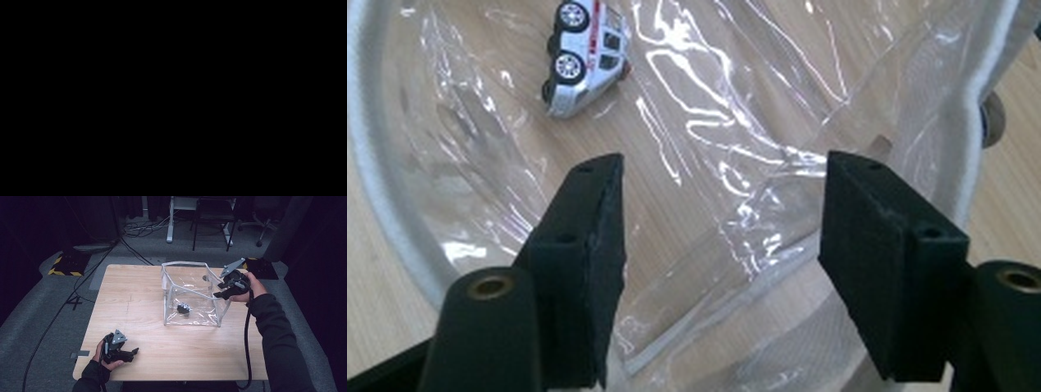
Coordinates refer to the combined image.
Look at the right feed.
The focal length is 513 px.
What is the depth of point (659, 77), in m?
0.302
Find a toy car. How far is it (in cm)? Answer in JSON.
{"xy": [588, 53], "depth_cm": 25.2}
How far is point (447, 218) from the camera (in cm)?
26.4
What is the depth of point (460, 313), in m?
0.062
